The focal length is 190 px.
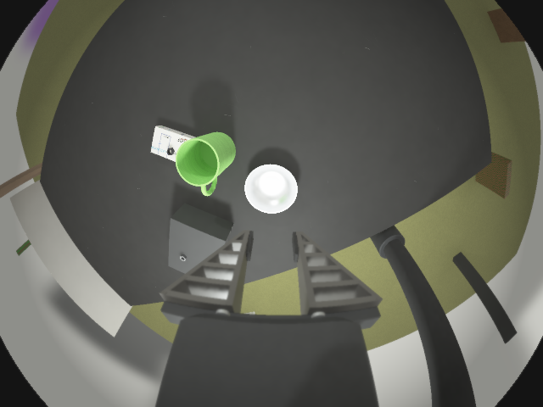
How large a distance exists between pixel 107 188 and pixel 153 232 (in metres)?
0.235

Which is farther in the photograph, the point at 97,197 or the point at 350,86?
the point at 97,197

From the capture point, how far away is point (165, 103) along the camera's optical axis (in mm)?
349

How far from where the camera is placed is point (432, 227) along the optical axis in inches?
54.96

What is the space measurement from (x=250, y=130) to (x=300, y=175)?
5.80 inches

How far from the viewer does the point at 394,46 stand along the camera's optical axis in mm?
248

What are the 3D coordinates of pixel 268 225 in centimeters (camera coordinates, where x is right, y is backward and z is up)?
(-0.8, -47.3, -5.7)

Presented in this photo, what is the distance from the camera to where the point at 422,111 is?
30.7cm

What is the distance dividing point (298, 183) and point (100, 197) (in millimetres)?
687

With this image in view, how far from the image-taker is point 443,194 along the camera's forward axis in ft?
1.282

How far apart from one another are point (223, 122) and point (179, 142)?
0.357ft

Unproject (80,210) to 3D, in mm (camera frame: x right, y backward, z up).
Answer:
(-859, -529, -32)

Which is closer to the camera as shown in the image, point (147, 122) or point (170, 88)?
point (170, 88)

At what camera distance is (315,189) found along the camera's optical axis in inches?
16.56

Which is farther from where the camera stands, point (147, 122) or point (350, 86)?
point (147, 122)

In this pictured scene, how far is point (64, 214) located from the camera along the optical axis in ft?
1.855

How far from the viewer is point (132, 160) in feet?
1.365

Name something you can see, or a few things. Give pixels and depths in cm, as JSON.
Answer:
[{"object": "bowl", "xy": [271, 188], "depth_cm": 42.3}, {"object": "nut", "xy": [172, 151], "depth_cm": 36.9}, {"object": "box", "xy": [195, 236], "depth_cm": 41.0}, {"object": "mug", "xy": [204, 159], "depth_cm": 40.3}]
